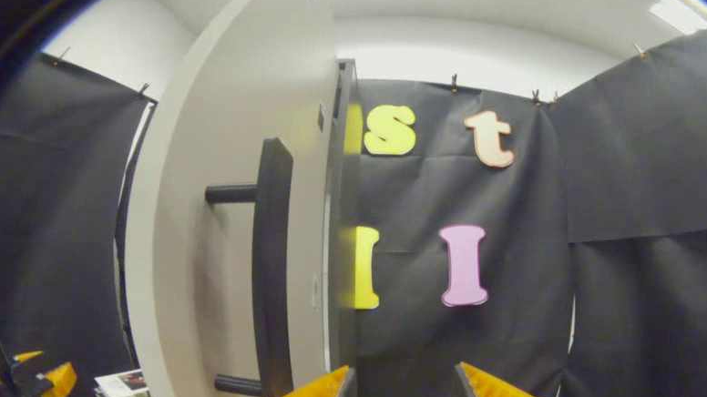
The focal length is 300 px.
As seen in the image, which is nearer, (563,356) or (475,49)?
(563,356)

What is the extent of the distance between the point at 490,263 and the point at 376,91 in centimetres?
87.4

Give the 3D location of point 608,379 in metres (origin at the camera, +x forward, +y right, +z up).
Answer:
(0.450, 0.754, -0.566)

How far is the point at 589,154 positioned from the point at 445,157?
513mm

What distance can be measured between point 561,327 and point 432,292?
493 millimetres

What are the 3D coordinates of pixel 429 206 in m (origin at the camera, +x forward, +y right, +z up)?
(0.951, 0.252, -0.025)

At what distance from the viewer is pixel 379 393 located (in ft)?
2.59

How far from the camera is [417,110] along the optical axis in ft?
3.56

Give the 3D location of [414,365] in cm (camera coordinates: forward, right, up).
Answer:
(79.4, 19.1, -61.6)

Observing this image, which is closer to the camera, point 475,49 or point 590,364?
point 590,364

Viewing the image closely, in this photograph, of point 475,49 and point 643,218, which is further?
point 475,49

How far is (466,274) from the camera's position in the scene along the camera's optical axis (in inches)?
32.73

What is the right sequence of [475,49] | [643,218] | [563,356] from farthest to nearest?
[475,49] > [563,356] > [643,218]

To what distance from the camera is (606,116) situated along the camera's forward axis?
64.7 centimetres

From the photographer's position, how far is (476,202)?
912mm

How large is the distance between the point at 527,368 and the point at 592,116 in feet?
3.37

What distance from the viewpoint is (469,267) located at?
2.745 feet

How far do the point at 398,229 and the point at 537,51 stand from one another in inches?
50.31

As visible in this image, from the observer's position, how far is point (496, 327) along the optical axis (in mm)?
770

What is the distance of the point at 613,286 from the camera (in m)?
0.56

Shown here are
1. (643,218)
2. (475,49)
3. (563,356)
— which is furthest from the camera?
(475,49)

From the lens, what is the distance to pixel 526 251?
2.692 ft

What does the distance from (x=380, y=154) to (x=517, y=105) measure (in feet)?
2.03
